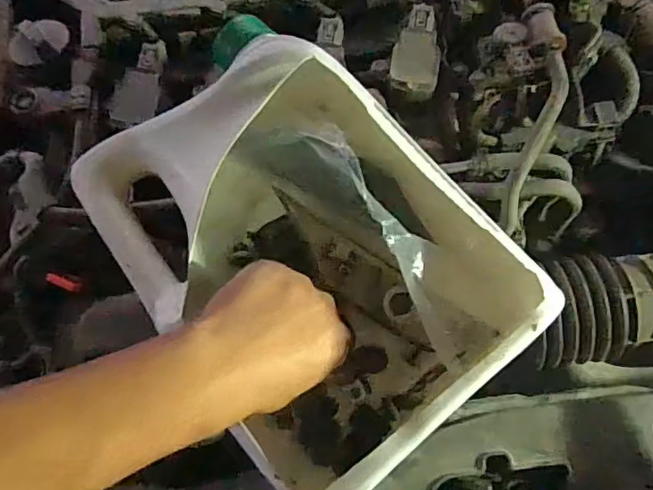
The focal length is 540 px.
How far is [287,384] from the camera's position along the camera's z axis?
291 mm

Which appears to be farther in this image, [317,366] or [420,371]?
[420,371]

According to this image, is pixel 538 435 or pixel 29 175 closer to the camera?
pixel 538 435

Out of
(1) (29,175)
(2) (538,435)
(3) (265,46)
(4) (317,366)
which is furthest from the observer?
(1) (29,175)

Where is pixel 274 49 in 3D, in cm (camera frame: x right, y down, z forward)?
(-3.4, -13.1, 36.1)

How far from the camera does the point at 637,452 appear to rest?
1.265ft

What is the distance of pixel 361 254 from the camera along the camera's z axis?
38.7cm

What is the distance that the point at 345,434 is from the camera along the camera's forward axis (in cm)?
38.5

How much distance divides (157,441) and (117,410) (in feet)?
0.073

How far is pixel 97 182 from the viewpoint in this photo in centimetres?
39.2

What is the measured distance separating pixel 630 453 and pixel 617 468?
0.015m

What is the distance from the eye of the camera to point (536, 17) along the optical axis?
442mm

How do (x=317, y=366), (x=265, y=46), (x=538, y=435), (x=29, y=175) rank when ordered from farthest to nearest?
1. (x=29, y=175)
2. (x=538, y=435)
3. (x=265, y=46)
4. (x=317, y=366)

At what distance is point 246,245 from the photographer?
0.427 meters

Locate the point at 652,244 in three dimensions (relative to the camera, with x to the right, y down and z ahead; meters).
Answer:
(0.326, 0.000, 0.520)

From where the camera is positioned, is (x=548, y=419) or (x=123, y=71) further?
(x=123, y=71)

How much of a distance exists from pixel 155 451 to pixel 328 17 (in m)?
0.390

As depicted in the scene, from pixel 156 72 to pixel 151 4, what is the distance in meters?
0.070

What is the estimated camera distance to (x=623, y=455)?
1.283ft

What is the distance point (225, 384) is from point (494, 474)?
0.261 meters

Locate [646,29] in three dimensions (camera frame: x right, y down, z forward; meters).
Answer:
(0.286, -0.192, 0.461)

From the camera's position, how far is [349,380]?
40.1cm

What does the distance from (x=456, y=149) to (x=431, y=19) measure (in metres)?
0.113
